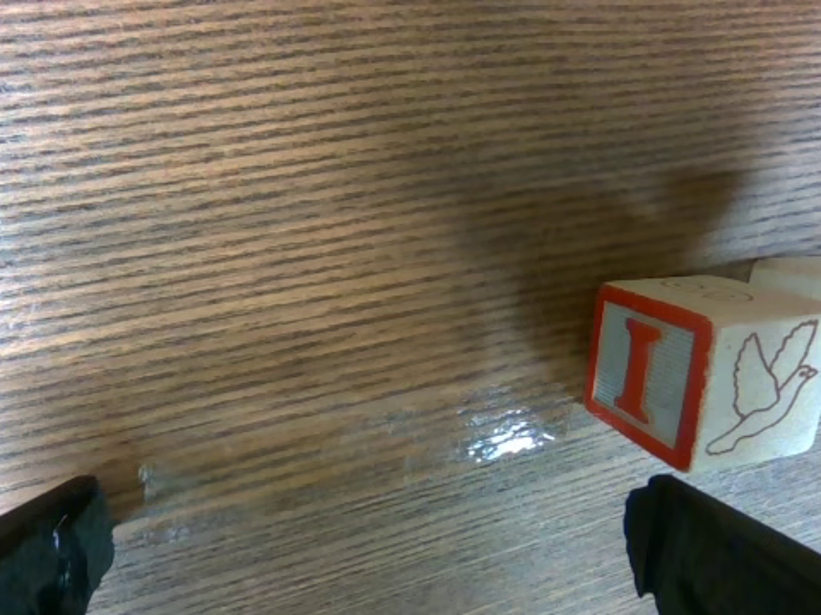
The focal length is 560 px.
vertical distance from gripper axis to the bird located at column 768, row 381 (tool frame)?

0.018 meters up

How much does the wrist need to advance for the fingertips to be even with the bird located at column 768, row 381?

around 0.011 meters

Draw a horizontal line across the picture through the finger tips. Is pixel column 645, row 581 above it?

no

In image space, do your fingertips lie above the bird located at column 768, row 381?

no

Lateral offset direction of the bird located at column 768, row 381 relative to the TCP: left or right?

right

